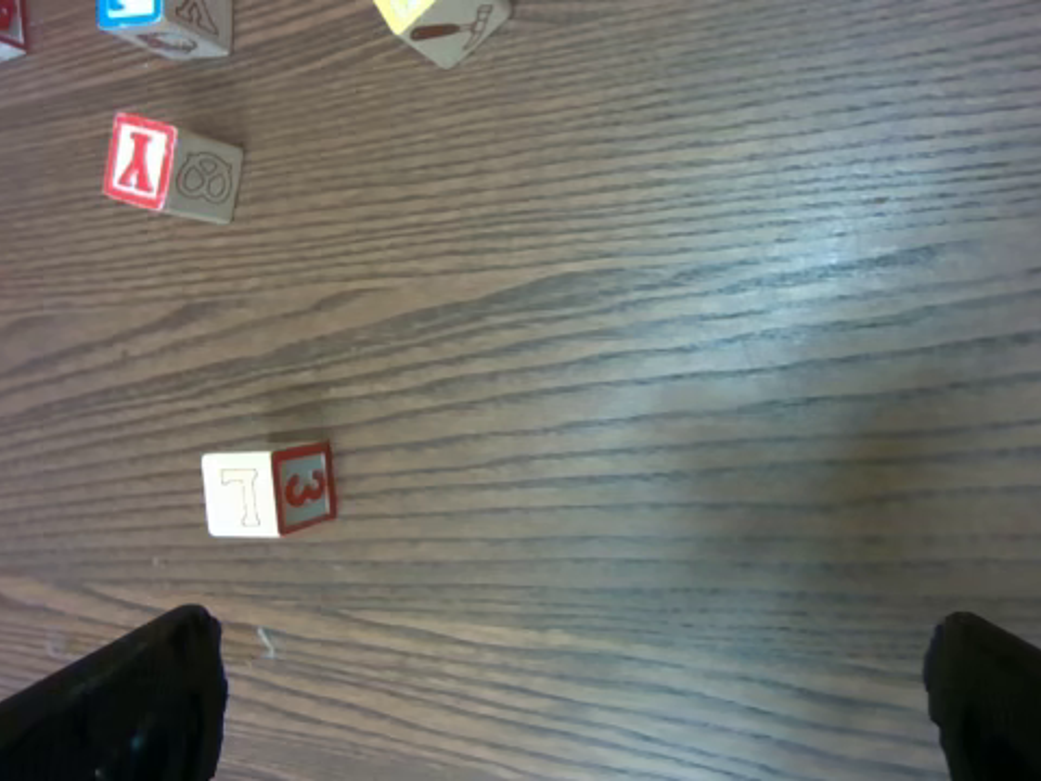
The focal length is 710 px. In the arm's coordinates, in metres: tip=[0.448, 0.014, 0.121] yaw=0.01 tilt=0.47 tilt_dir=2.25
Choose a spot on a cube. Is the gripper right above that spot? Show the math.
Cube: at (267, 487)
Where the gripper would land: (718, 476)
Gap right in the picture ≈ -0.144 m
Gap up in the picture ≈ -0.007 m
Picture right, in the arm's axes = (cos(yaw), sin(yaw)) = (cos(0.01), sin(0.01)) = (1.000, 0.010)
Picture up, in the arm's axes = (-sin(yaw), cos(yaw)) = (-0.010, 1.000)
Move = gap right × picture right + gap up × picture up = -0.144 × (1.000, 0.010) + (-0.007) × (-0.010, 1.000) = (-0.144, -0.008) m
Target = tip + move = (0.448, 0.014) + (-0.144, -0.008) = (0.304, 0.006) m
Length of the move = √((-0.144)² + (-0.008)²) = 0.144 m
Lined up (within 0.02 m)? 0.144 ≥ 0.02, so no
